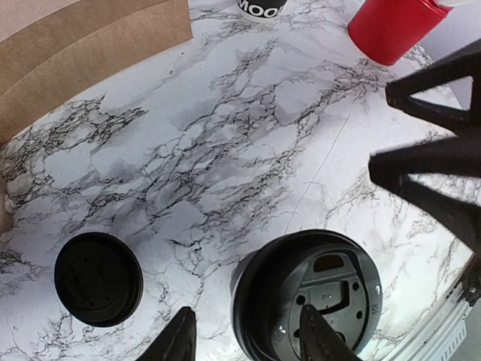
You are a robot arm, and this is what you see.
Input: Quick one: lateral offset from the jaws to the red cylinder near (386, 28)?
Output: Approximately 8.0 in to the right.
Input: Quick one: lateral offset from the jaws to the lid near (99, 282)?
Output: Approximately 4.9 in to the left.
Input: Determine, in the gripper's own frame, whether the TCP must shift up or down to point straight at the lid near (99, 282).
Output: You'd move down.
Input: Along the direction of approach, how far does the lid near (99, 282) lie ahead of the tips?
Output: Roughly 2.7 in.
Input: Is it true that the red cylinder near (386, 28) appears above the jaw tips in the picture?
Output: Yes.
